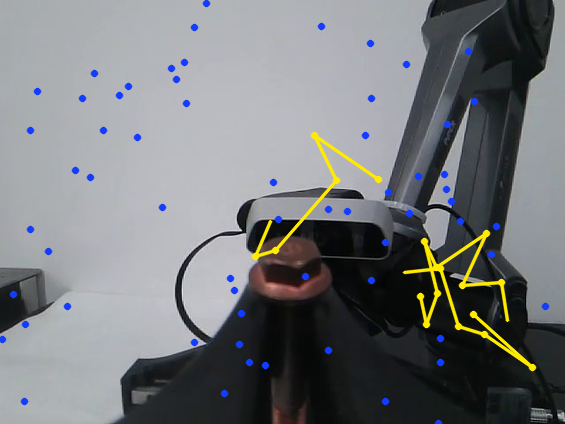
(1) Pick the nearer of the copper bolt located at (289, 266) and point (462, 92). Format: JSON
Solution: {"result": "copper bolt located at (289, 266)"}
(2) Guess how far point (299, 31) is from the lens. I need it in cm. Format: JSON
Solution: {"result_cm": 76.7}
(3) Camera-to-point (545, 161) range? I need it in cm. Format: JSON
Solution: {"result_cm": 74.0}
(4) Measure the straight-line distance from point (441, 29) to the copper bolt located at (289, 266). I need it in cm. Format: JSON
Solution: {"result_cm": 41.2}
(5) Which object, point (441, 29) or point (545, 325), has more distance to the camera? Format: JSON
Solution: {"result": "point (545, 325)"}
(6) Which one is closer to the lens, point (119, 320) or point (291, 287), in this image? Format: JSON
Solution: {"result": "point (291, 287)"}
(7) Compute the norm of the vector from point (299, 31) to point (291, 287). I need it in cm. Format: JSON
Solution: {"result_cm": 73.7}
